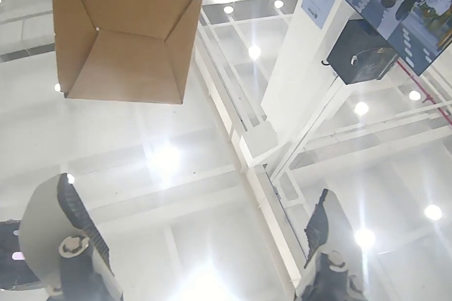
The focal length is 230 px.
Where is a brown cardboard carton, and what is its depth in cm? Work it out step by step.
Pixel: (126, 6)
Edge pixels: (53, 10), (198, 18)
Size in pixels = √((198 - 53)² + (18 - 10)²) = 145 px
Real size ≈ 7.9 cm
Distance = focal length × real size / size in pixels = 230 × 7.9 / 145 = 12.5 cm
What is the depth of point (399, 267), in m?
4.362
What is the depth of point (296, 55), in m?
3.534
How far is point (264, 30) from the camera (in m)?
6.161
